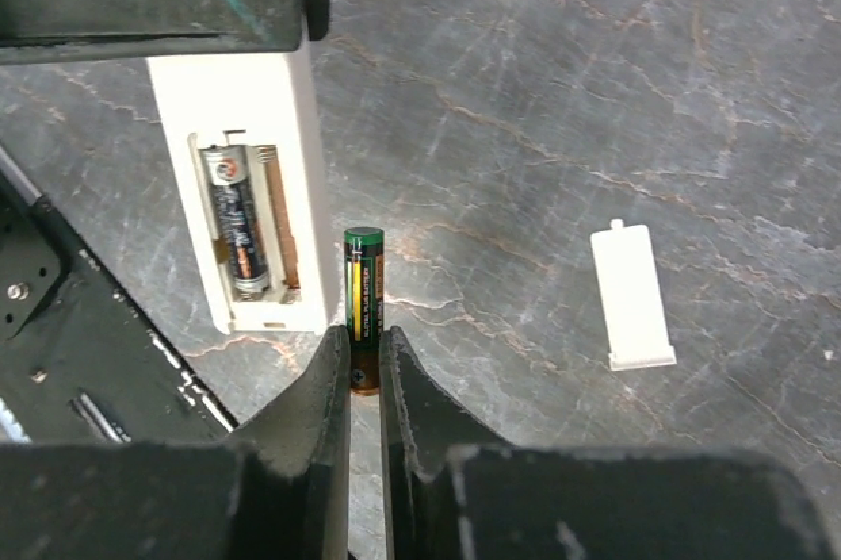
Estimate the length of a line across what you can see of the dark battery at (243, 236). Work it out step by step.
Actual span ≈ 4.1 cm
Edge pixels: (223, 148), (257, 295)
Span in pixels = sqrt((257 - 223)^2 + (295 - 148)^2) = 151 px
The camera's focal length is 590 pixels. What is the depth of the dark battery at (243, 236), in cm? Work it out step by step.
Depth = focal length * actual span / span in pixels = 590 * 4.1 / 151 = 16.0 cm
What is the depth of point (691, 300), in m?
0.250
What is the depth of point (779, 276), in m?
0.240
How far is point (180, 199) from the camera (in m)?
0.333
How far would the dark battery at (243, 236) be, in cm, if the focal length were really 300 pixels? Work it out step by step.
Depth = focal length * actual span / span in pixels = 300 * 4.1 / 151 = 8.1 cm
